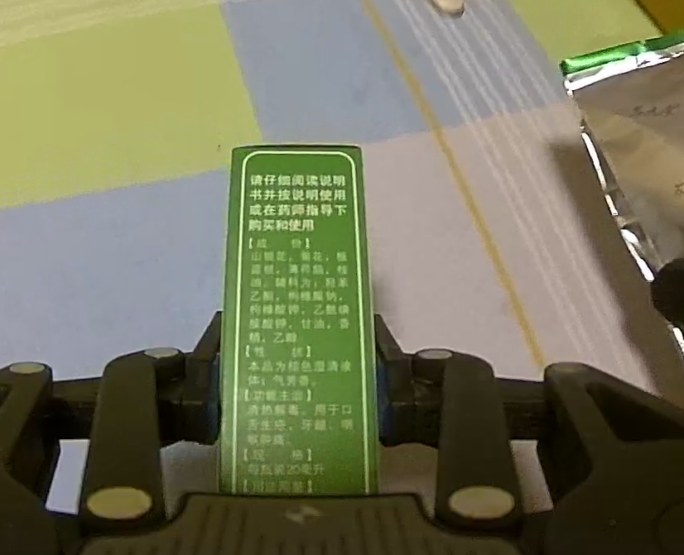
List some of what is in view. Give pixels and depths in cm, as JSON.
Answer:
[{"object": "green medicine box", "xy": [301, 312], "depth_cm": 12.1}, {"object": "desk", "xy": [48, 82], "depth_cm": 24.2}]

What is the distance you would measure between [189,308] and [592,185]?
0.562 ft

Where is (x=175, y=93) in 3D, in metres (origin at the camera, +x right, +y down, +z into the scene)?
(-0.070, -0.077, 0.245)

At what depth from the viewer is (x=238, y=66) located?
255mm

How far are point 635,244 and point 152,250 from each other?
0.168m

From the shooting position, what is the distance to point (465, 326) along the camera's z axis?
216 millimetres

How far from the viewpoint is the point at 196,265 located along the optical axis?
21.5 centimetres

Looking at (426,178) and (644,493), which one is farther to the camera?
(426,178)

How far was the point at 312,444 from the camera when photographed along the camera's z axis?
0.366ft

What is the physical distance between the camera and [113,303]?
205mm

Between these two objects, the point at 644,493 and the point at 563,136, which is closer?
the point at 644,493

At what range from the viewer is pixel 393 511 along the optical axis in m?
0.066

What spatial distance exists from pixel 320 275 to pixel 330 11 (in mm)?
197

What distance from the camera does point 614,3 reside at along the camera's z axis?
305mm

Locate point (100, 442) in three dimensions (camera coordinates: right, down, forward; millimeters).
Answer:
(-31, 23, 76)

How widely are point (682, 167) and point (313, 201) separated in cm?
12.3

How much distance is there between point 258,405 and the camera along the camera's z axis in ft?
0.373

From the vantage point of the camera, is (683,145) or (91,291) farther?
(91,291)
